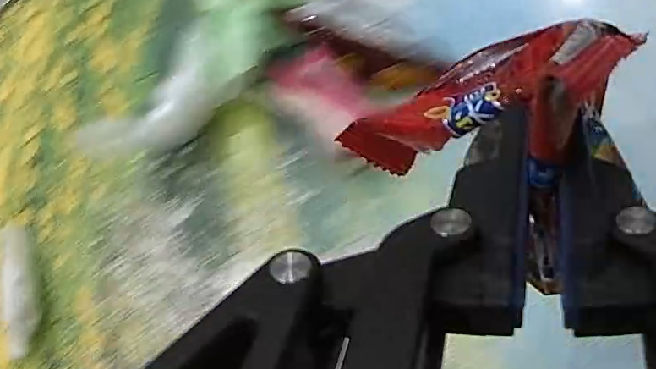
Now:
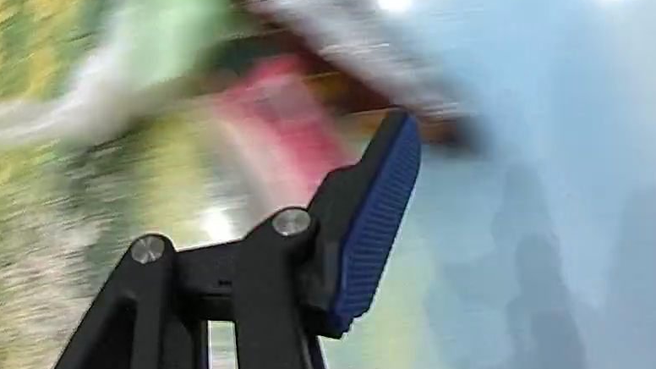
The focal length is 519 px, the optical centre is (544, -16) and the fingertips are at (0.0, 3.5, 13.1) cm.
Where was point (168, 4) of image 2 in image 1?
[228, 27]
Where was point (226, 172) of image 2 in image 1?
[290, 133]
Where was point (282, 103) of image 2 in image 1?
[323, 76]
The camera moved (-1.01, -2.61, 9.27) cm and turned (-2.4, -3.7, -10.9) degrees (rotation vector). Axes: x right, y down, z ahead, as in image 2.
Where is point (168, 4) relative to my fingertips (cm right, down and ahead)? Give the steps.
Same point in image 1: (228, 27)
Lens distortion: too large to triangulate
Estimated depth ~ 16.2 cm
Right of the camera ~ -14.5 cm
Down from the camera ~ 0.8 cm
Offset = (right, down, depth) - fingertips = (-14.5, 0.8, 16.2) - (0.0, 3.5, 13.1) = (-14.5, -2.7, 3.1) cm
Is that point where the fingertips would close? no
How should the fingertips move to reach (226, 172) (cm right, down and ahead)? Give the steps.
Same point in image 1: (290, 133)
Lens distortion: too large to triangulate
Estimated depth ~ 16.1 cm
Right of the camera ~ -12.1 cm
Down from the camera ~ 7.1 cm
Offset = (right, down, depth) - fingertips = (-12.1, 7.1, 16.1) - (0.0, 3.5, 13.1) = (-12.1, 3.6, 3.0) cm
Is that point where the fingertips would close? no
